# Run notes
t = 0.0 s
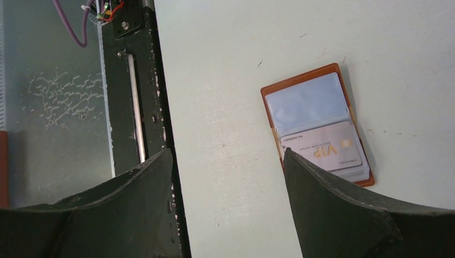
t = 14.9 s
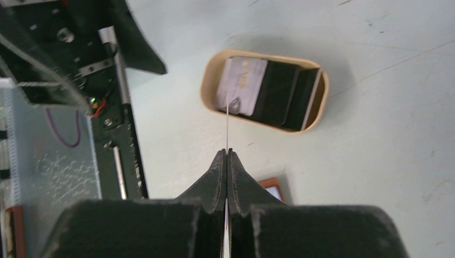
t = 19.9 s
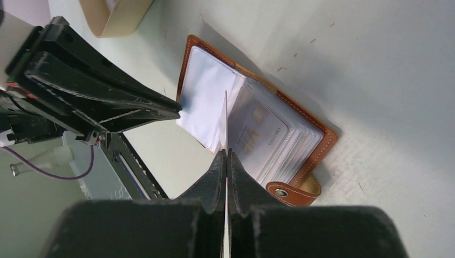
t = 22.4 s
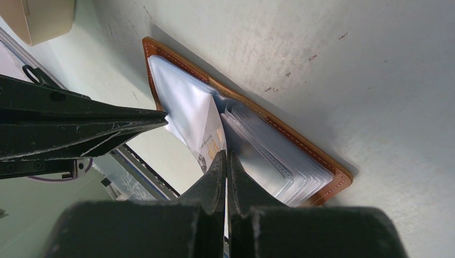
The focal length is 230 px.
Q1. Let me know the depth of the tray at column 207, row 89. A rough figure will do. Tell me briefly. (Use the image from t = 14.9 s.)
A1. The depth is 38 cm.

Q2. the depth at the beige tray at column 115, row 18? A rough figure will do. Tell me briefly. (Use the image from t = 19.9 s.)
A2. Its depth is about 26 cm.

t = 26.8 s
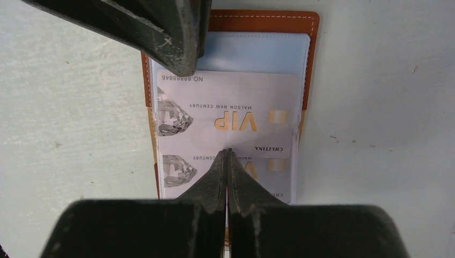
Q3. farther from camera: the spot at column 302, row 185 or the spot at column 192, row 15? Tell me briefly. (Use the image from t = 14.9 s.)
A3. Looks like the spot at column 192, row 15.

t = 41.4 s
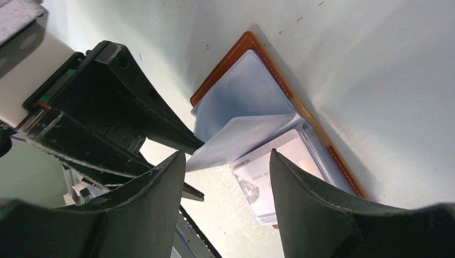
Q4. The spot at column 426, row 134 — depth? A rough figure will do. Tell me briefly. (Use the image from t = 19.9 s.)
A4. 13 cm or so.

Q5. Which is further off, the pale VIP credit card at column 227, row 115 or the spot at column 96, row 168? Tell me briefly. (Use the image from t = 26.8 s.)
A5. It's the spot at column 96, row 168.

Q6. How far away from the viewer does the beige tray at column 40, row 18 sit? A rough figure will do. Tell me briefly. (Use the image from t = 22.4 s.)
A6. 19 cm.

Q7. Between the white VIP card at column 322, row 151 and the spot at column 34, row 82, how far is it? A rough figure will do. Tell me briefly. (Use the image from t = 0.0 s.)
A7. ~65 cm

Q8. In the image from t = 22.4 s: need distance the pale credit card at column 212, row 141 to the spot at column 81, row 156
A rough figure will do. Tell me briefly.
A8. roughly 12 cm

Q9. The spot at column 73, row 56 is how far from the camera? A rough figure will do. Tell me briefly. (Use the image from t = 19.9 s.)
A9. 19 cm, roughly.

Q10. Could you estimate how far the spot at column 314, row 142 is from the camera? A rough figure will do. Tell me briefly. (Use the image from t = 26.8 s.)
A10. Roughly 17 cm.

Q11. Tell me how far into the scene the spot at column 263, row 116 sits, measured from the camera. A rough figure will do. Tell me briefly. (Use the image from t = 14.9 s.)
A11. 34 cm.

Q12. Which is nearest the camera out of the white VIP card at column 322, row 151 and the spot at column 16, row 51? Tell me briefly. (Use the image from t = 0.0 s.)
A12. The white VIP card at column 322, row 151, it seems.

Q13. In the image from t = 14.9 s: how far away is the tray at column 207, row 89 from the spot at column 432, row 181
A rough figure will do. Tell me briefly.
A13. That's roughly 33 cm.

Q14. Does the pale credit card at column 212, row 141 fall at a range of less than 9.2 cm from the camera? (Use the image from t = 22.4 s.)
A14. No

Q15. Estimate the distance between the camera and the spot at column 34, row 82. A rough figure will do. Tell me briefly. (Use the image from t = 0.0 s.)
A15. It's 54 cm away.

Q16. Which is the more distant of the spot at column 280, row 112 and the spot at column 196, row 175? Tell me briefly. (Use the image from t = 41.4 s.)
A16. the spot at column 196, row 175

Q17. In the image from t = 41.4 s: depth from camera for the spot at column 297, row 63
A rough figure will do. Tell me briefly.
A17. Somewhere near 16 cm.

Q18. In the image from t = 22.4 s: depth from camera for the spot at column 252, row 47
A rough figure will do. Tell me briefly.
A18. The spot at column 252, row 47 sits about 12 cm away.

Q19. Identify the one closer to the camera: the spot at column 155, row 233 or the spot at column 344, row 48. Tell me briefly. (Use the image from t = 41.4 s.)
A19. Looks like the spot at column 155, row 233.

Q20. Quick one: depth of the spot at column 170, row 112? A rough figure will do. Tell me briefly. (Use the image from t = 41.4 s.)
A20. Roughly 18 cm.

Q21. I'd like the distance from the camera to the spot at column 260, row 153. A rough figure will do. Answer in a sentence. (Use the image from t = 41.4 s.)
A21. The camera is 19 cm from the spot at column 260, row 153.

